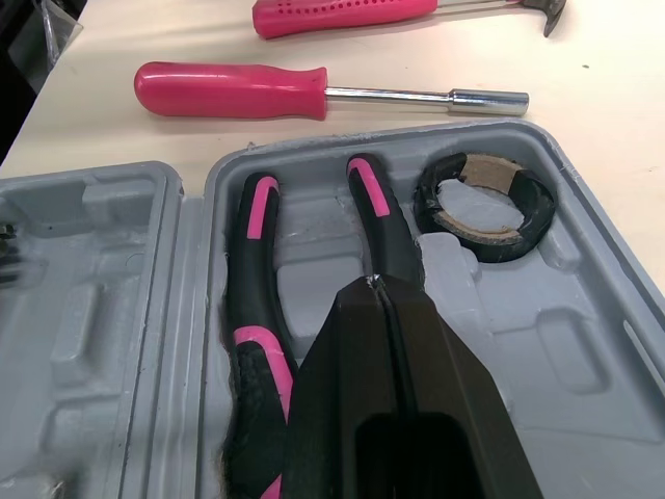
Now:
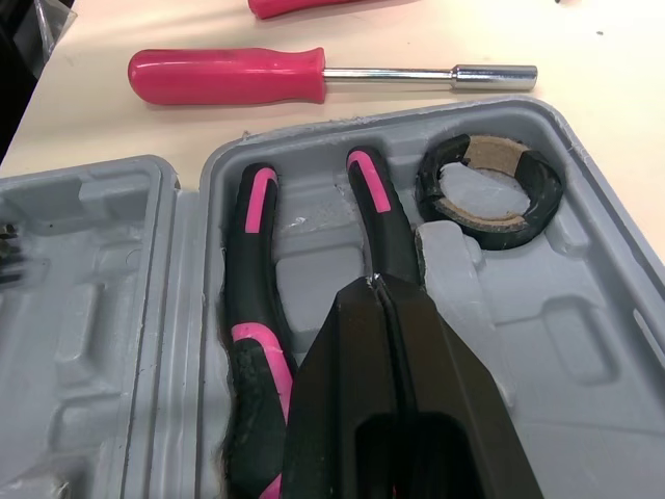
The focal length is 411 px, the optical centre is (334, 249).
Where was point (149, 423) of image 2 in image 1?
[149, 423]
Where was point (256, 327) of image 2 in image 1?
[257, 331]
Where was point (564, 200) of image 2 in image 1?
[557, 216]
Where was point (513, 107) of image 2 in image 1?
[507, 129]
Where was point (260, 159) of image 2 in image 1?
[263, 169]
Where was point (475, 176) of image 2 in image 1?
[471, 192]
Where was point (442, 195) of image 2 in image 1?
[440, 209]
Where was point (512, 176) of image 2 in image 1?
[506, 194]
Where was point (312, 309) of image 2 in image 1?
[312, 315]
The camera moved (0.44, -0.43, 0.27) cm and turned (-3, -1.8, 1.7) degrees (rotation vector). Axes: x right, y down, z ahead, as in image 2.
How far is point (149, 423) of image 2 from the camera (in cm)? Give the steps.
In image 1: (149, 423)
Lens distortion: small
Without the rotation = (149, 423) rotated by (3, 1.8, -1.7) degrees = (173, 401)
Shift in x = 173 - 149 = 24 px
Pixels from centre = 173 - 334 = -161 px
Depth = (focal length * move right - pixels from centre * move ahead) / shift = (411 * 0.44 - (-161) * 0.27) / 24 = (180.84 - (-43.47)) / 24 = 224.31 / 24 = 9.3 cm
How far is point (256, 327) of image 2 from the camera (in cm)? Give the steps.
In image 1: (257, 331)
Lens distortion: small
Without the rotation = (257, 331) rotated by (3, 1.8, -1.7) degrees = (273, 310)
Shift in x = 273 - 256 = 17 px
Pixels from centre = 273 - 334 = -61 px
Depth = (focal length * move right - pixels from centre * move ahead) / shift = (411 * 0.44 - (-61) * 0.27) / 17 = (180.84 - (-16.47)) / 17 = 197.31 / 17 = 11.6 cm
